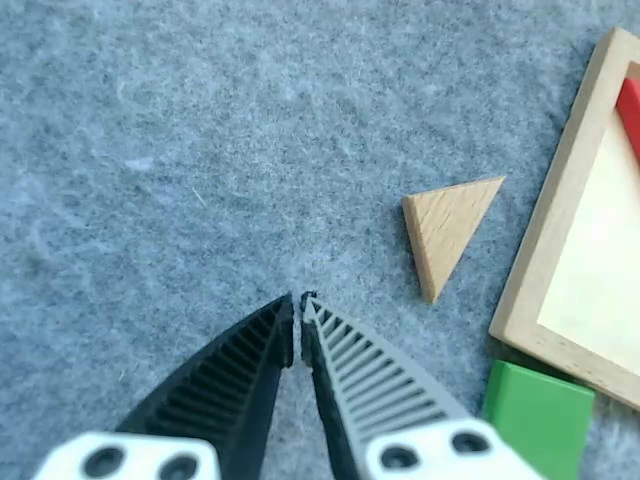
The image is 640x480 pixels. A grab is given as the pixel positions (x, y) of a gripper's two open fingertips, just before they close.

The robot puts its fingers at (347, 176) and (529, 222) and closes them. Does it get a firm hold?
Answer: No

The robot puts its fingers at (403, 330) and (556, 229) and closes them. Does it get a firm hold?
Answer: No

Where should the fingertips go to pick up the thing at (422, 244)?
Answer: [[369, 183], [488, 262]]

